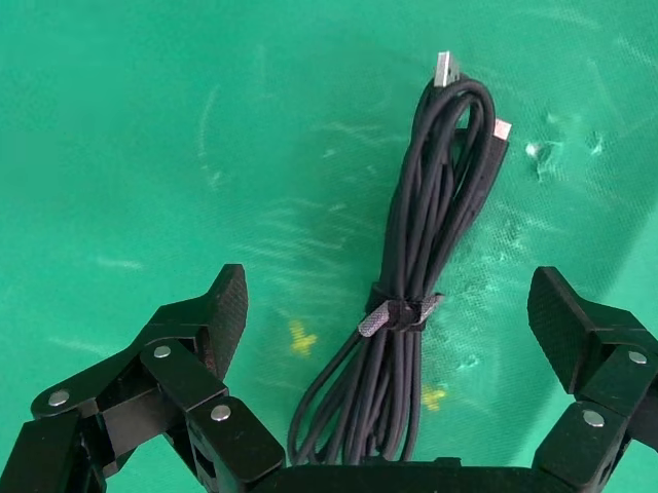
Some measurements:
(1) Find the real distance, not the image one, between point <602, 418> and point <446, 131>.
Options: 2.5 cm | 1.1 cm | 11.6 cm | 5.3 cm
Solution: 11.6 cm
(2) How far apart are point <534, 27> and point <587, 335> in real space, point to point?
Options: 21.8 cm | 34.4 cm | 13.9 cm | 54.2 cm
Solution: 13.9 cm
(3) Give the depth of point <46, 424> relative to the camera.
Options: 8.8 cm | 12.8 cm
Solution: 8.8 cm
(4) Is it more than 30 cm from the camera to point <438, 340>?
Options: No | Yes
Solution: No
